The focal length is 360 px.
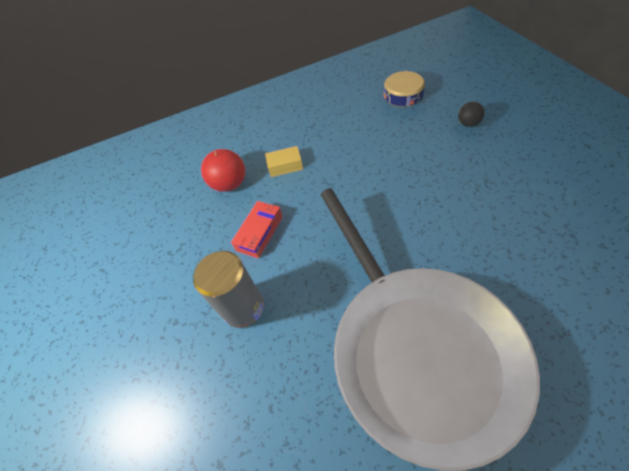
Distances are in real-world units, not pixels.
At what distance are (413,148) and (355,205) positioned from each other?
17.8 centimetres

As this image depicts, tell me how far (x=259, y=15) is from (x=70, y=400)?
2.523 meters

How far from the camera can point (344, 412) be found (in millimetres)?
460

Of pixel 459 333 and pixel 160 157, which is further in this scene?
pixel 160 157

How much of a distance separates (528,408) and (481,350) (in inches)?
3.41

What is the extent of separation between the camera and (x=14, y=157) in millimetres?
1838

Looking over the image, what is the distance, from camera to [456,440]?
42.5cm

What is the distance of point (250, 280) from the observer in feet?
1.601

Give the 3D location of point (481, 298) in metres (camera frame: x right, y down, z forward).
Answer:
(0.225, 0.086, 0.487)

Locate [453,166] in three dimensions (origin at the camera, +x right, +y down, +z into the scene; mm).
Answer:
(257, -128, 667)

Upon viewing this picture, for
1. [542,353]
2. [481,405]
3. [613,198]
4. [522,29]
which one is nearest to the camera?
[481,405]

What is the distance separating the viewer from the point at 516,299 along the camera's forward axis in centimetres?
51.4

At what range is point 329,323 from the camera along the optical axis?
528 millimetres

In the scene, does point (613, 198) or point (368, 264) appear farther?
point (613, 198)

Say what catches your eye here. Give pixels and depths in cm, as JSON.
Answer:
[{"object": "ball", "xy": [471, 114], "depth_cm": 68.3}, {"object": "box", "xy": [257, 229], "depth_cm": 60.3}, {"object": "can", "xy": [228, 288], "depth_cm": 44.3}, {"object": "pan", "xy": [432, 363], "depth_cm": 47.6}]

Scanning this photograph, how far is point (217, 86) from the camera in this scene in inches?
77.71

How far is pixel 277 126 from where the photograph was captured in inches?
31.17

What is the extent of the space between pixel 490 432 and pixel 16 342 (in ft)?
2.283
